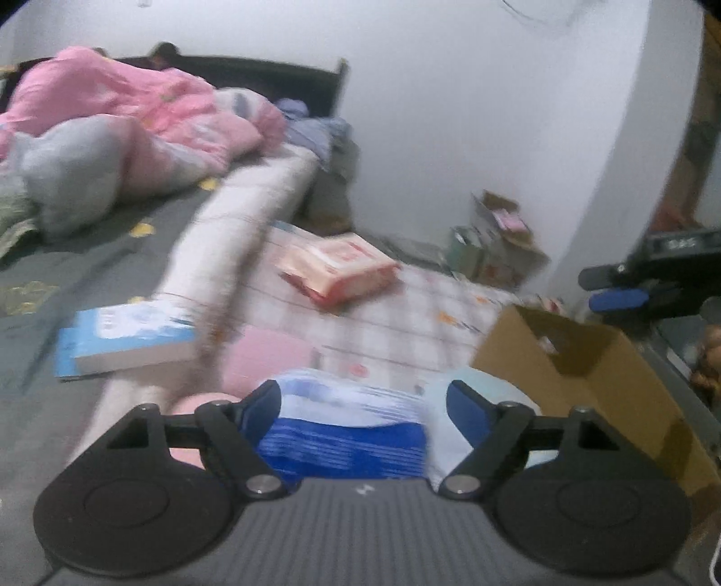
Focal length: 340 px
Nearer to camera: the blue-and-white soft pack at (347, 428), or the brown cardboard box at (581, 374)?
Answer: blue-and-white soft pack
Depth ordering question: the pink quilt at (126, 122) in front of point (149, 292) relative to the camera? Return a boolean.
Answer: false
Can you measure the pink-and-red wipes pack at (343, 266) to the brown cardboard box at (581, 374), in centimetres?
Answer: 46.5
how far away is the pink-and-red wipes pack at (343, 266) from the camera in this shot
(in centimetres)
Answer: 48.7
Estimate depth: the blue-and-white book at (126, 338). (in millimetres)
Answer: 220
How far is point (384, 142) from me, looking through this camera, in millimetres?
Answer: 1749
